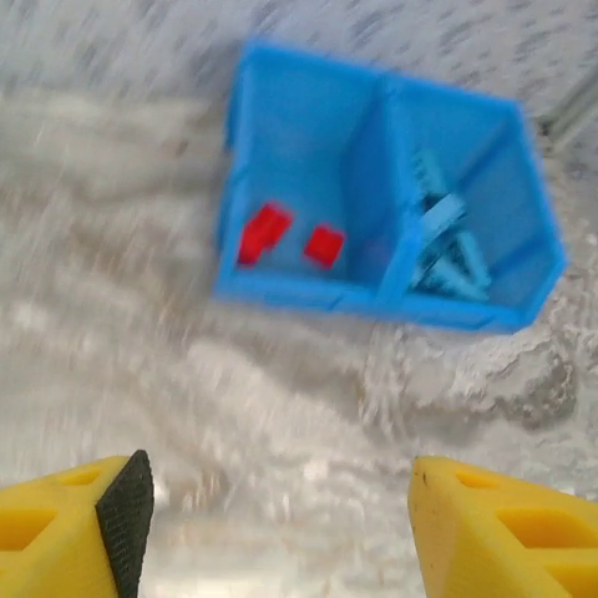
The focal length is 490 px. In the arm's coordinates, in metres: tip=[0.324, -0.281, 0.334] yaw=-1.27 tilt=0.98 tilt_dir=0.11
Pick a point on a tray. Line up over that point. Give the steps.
Tray: at (315, 289)
Where the gripper would land: (162, 547)
Offset right in the picture: about 0.104 m
Offset up in the picture: about 0.199 m
Picture right, in the arm's axes = (cos(yaw), sin(yaw)) = (cos(-1.27), sin(-1.27)) = (0.296, -0.955)
Picture up, in the arm's axes = (-sin(yaw), cos(yaw)) = (0.955, 0.296)
Move = offset right * picture right + offset up * picture up = 0.104 * (0.296, -0.955) + 0.199 * (0.955, 0.296) = (0.221, -0.040) m
Goal = tip + move = (0.324, -0.281) + (0.221, -0.040) = (0.545, -0.321) m
Distance to move = sqrt(0.221^2 + (-0.040)^2) = 0.225 m
Lined up before moving (within 0.02 m)? 0.225 >= 0.02, so no
